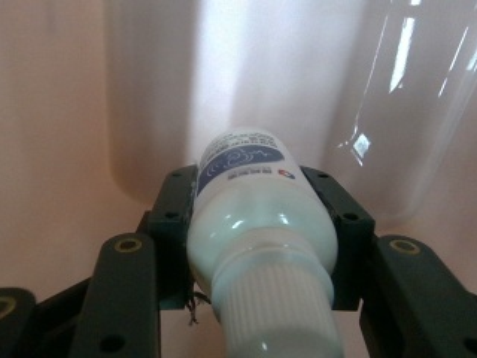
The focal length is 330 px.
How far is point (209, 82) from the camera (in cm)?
13.1
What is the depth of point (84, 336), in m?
0.05
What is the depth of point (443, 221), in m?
0.14
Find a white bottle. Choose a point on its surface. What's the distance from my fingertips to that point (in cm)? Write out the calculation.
Where the fingertips would meet: pixel (239, 197), depth ~ 11.2 cm
White bottle: pixel (261, 246), depth ~ 6.2 cm
Ahead = object depth - fingertip depth = 6.2 - 11.2 = -5.0 cm
Right of the fingertips ~ 0.0 cm
Down from the fingertips ~ 0.7 cm
Distance = sqrt(ahead**2 + right**2 + down**2) = sqrt((-5.0)**2 + 0.0**2 + 0.7**2) = 5.0 cm
